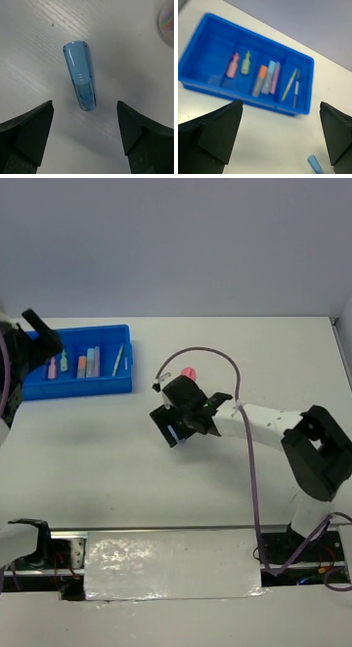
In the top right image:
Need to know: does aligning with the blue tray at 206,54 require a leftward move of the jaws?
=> yes
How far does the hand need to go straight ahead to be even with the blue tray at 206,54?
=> 0.252 m
